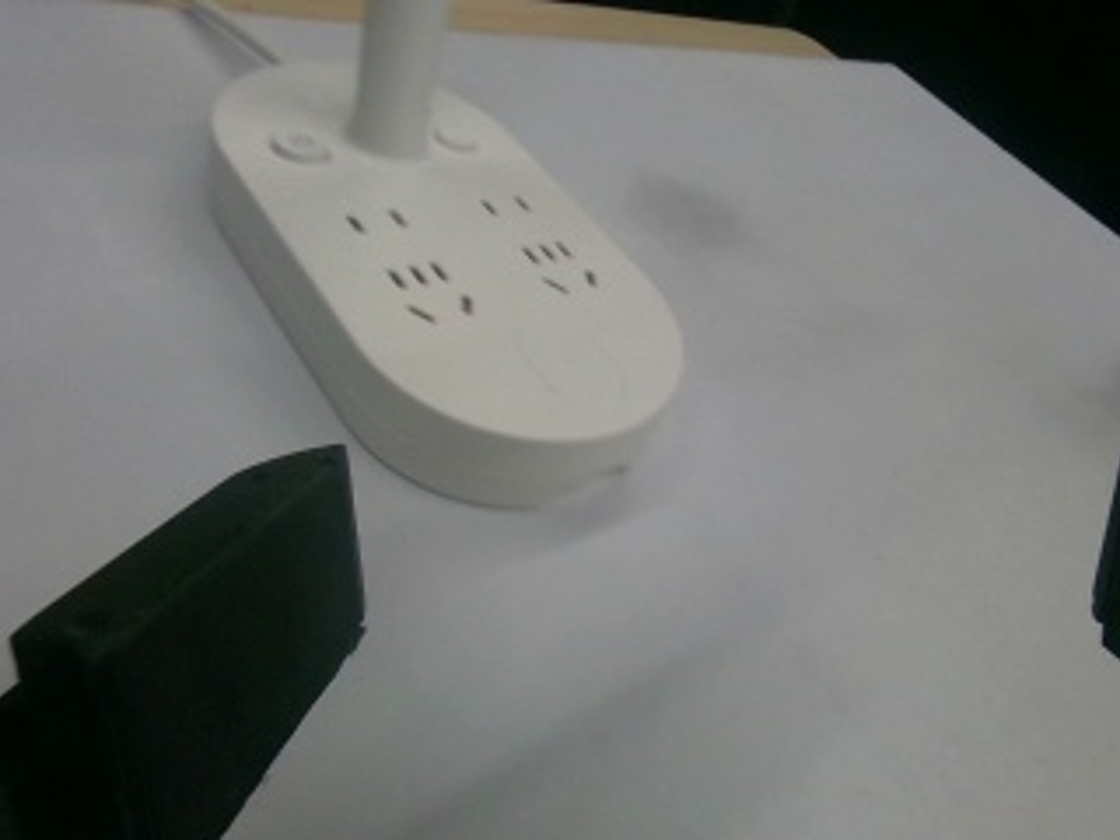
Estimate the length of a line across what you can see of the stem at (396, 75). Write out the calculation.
Actual size ≈ 2.2 cm
Opposite edges: (359, 70), (435, 81)
Size in the image = √((435 − 359)² + (81 − 70)²) = 77 px
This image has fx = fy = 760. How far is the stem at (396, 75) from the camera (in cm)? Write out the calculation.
Distance from the camera = focal length × actual size / size in the image = 760 × 2.2 / 77 = 21.7 cm
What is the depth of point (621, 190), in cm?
34.1
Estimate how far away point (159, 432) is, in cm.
18.2
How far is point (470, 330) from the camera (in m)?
0.200
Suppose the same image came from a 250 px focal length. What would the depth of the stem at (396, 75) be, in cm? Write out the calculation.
Distance from the camera = focal length × actual size / size in the image = 250 × 2.2 / 77 = 7.1 cm
